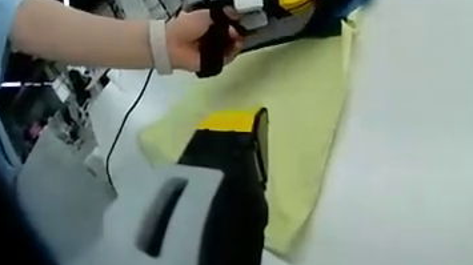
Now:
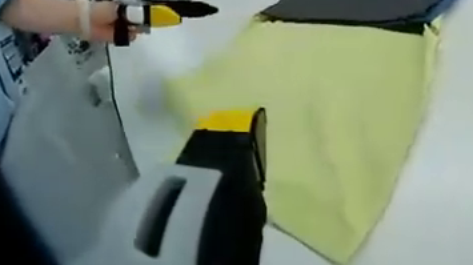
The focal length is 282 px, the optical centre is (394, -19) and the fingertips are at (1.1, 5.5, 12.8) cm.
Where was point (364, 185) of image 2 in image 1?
[296, 178]
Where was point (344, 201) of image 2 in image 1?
[281, 196]
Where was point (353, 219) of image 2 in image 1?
[288, 211]
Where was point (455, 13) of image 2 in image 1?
[373, 7]
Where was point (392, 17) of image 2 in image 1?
[316, 23]
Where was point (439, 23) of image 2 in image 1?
[355, 16]
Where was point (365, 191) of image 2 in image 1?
[297, 183]
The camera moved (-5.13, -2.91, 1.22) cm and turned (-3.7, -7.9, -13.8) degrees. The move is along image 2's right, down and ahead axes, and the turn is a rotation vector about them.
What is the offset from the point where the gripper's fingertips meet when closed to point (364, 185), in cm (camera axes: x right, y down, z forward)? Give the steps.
In image 1: (296, 178)
Lens distortion: too large to triangulate
Estimated depth ≈ 14.6 cm
Right of the camera ≈ -2.0 cm
Down from the camera ≈ 13.2 cm
Offset = (right, down, depth) - fingertips = (-2.0, 13.2, 14.6) - (1.1, 5.5, 12.8) = (-3.1, 7.7, 1.8) cm
Between the fingers? no
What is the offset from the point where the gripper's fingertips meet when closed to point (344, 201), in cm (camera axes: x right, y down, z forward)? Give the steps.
In image 1: (281, 196)
Lens distortion: too large to triangulate
Estimated depth ≈ 13.6 cm
Right of the camera ≈ -3.2 cm
Down from the camera ≈ 13.9 cm
Offset = (right, down, depth) - fingertips = (-3.2, 13.9, 13.6) - (1.1, 5.5, 12.8) = (-4.3, 8.4, 0.8) cm
Between the fingers? no
